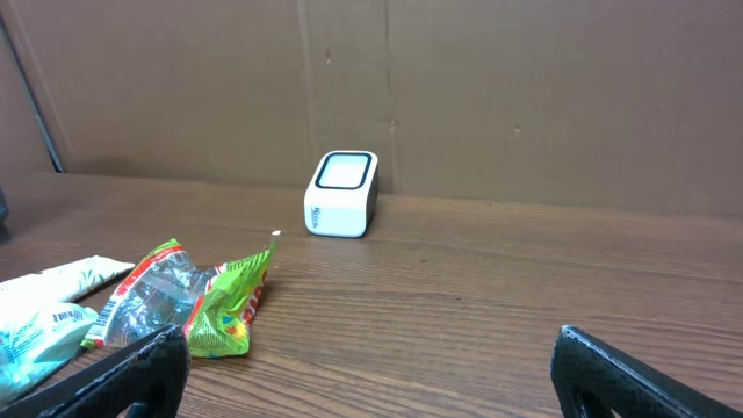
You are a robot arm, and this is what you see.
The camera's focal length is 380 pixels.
Question: Is the small barcode located at [71, 314] on the left or right of the gripper as seen in the photo?
Answer: left

Question: how much further does the gripper need to advance to be level with the small barcode located at [71, 314]
Use millimeters. A rough figure will do.
Answer: approx. 201 mm

